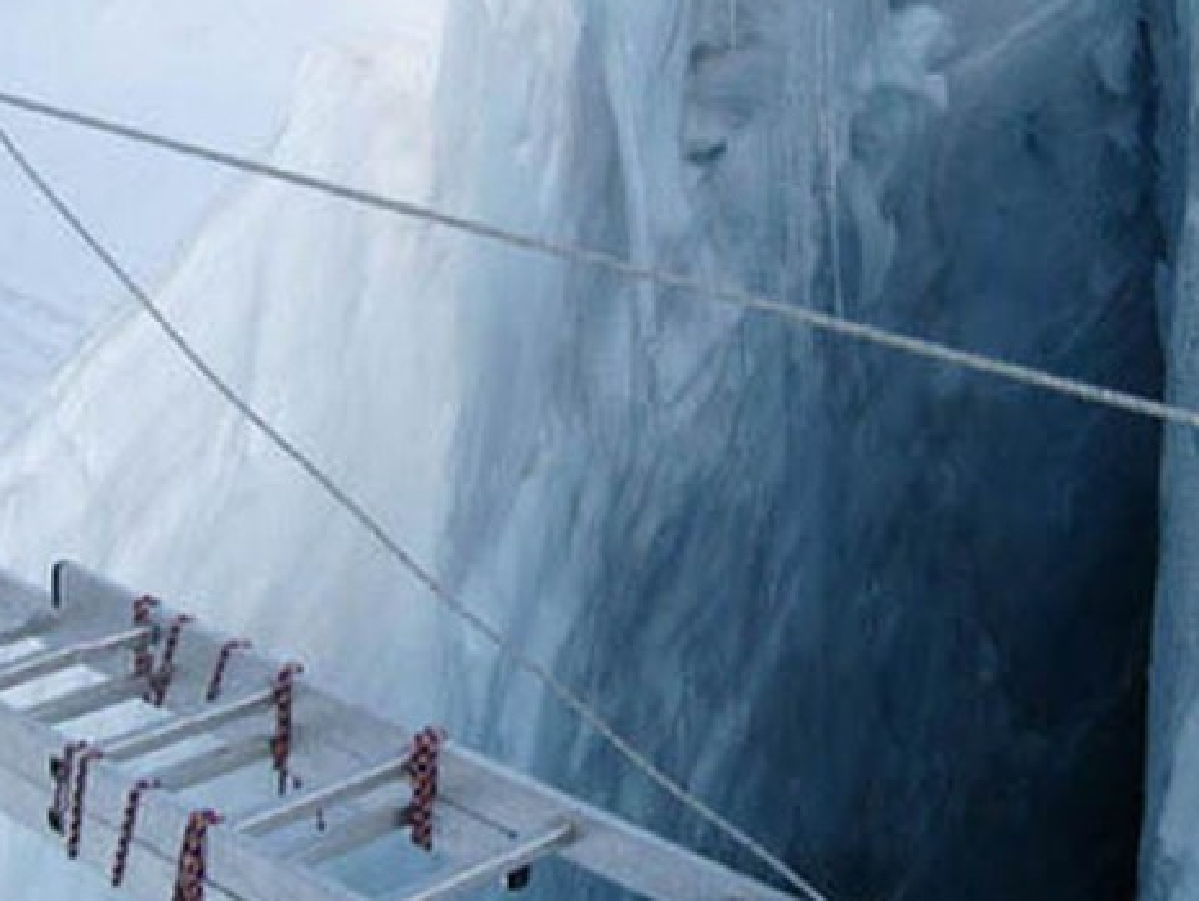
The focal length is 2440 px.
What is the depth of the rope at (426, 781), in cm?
206.2
